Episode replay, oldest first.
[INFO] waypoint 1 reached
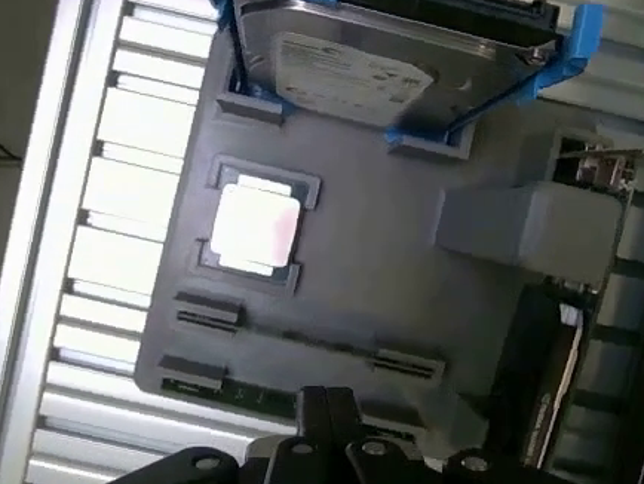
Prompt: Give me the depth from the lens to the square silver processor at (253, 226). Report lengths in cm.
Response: 30.4 cm

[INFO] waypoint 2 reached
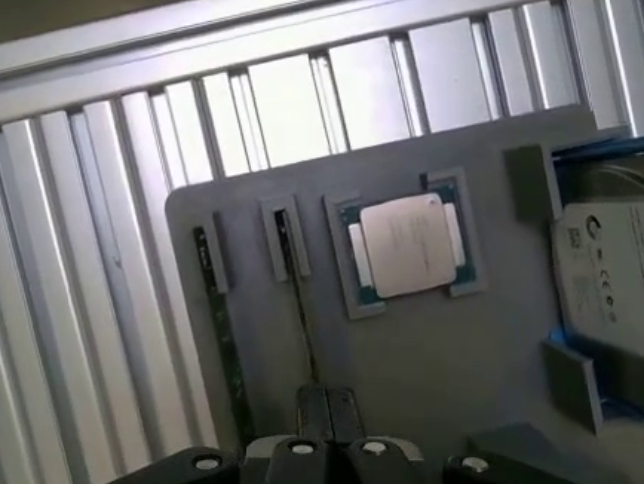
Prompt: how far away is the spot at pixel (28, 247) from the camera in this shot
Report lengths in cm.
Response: 27.5 cm

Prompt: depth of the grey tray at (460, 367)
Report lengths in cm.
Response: 28.4 cm

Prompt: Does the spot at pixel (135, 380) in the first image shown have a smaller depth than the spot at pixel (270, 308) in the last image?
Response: no

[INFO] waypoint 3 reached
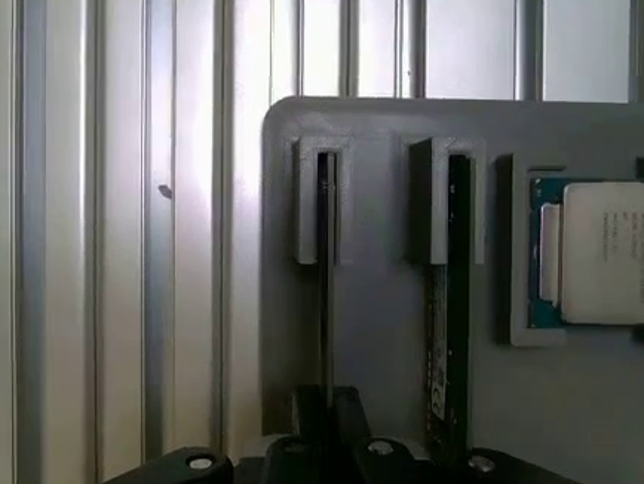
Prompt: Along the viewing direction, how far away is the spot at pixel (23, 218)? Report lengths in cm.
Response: 17.8 cm

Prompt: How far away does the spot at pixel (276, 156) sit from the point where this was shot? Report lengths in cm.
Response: 17.9 cm

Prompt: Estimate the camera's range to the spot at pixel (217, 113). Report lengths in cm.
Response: 18.4 cm

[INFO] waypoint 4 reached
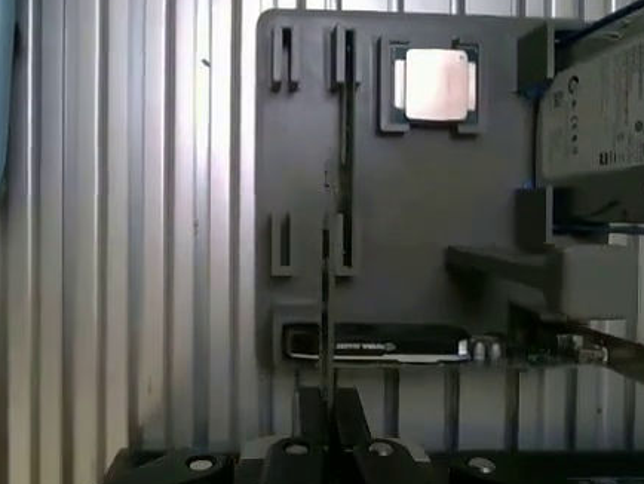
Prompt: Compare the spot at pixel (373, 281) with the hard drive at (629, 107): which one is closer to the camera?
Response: the hard drive at (629, 107)

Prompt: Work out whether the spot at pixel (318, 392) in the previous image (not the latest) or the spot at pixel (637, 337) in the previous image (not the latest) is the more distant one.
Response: the spot at pixel (637, 337) in the previous image (not the latest)

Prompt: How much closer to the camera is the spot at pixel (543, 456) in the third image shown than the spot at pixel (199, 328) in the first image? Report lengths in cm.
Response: 10.8 cm

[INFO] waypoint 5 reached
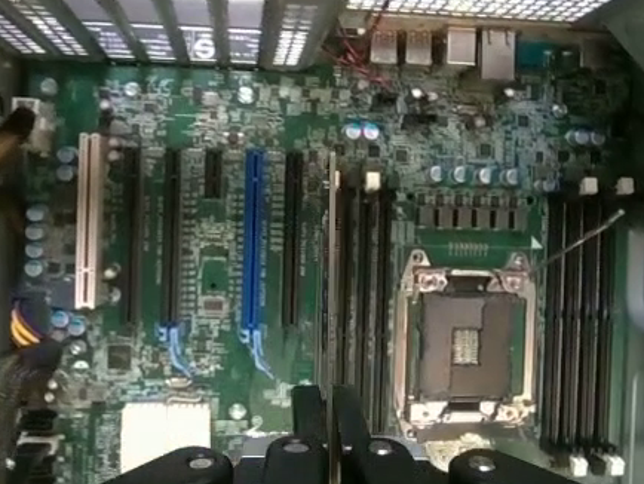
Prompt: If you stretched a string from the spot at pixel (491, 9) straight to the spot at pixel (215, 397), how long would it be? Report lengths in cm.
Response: 23.2 cm

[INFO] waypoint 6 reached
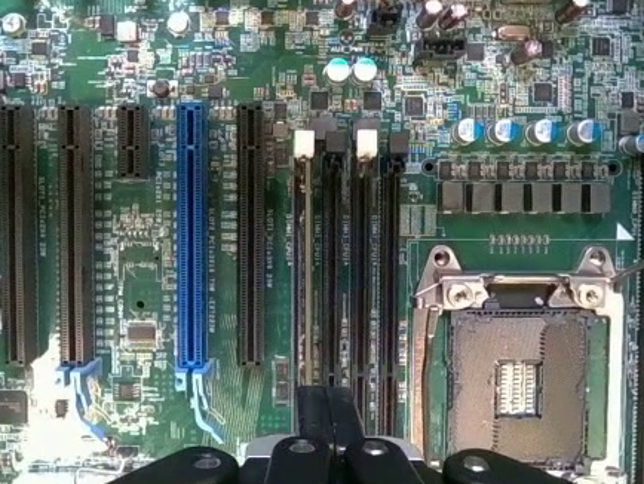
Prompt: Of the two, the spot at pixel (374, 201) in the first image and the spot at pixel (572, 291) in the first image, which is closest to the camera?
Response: the spot at pixel (572, 291) in the first image

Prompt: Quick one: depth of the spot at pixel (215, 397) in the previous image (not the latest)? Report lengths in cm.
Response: 30.4 cm

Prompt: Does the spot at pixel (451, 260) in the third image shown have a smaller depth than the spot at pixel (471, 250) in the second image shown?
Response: yes

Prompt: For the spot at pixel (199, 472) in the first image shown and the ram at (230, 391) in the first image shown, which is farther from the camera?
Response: the ram at (230, 391) in the first image shown

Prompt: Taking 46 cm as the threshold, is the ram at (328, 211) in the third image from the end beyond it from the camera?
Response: no

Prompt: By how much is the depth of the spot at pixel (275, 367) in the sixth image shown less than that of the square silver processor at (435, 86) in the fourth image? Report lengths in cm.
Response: 13.6 cm

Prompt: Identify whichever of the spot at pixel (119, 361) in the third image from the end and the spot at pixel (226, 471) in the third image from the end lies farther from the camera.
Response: the spot at pixel (119, 361) in the third image from the end

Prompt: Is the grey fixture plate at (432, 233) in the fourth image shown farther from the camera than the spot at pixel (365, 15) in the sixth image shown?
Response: yes

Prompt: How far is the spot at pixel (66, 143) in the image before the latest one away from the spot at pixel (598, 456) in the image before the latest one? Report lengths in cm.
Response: 32.3 cm

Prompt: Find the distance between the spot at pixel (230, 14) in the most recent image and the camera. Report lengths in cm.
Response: 20.3 cm

